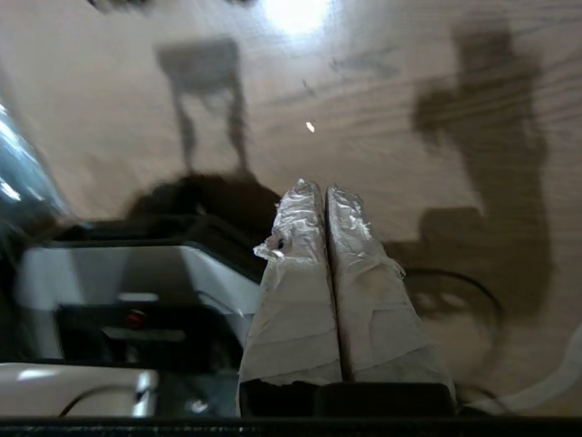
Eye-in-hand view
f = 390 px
The depth of the spot at pixel (x=148, y=113) is 0.67m.
The distance from the camera to the spot at pixel (x=291, y=29) is 0.57m.
Measured from the camera, the farther of the spot at pixel (x=504, y=79) and the spot at pixel (x=244, y=123) is the spot at pixel (x=244, y=123).
From the viewpoint of this photo, the spot at pixel (x=508, y=187) is 0.62m away.
Measured from the camera, the spot at pixel (x=97, y=34) is 0.62m away.
The distance from the camera to the spot at pixel (x=387, y=78) is 0.58m.
